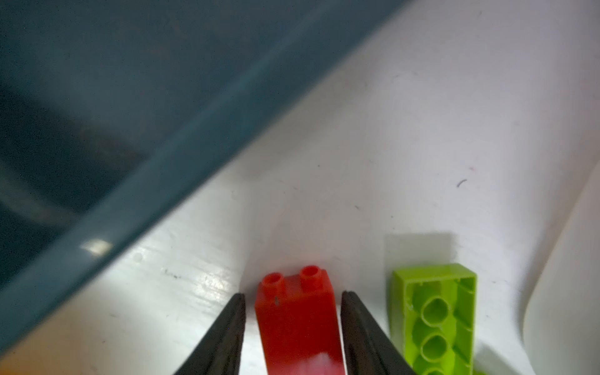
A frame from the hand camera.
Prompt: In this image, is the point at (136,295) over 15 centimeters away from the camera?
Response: No.

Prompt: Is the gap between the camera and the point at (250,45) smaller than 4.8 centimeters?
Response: No.

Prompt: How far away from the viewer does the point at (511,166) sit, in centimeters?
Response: Approx. 10 centimeters.

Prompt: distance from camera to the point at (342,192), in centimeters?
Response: Approx. 9 centimeters.

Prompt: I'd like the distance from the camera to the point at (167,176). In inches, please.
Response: Approx. 3 inches.

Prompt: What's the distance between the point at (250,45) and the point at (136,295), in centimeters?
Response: Approx. 11 centimeters.

